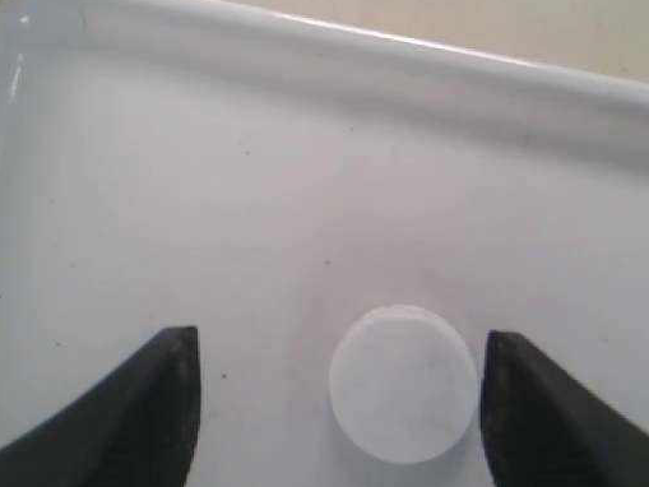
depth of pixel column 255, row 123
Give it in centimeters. 18.7cm
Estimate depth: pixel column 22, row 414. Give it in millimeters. 196mm
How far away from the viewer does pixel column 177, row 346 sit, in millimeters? 107mm
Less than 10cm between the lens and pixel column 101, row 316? nope
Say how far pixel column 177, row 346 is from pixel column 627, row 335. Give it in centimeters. 12.6cm
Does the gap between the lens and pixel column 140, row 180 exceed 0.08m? yep
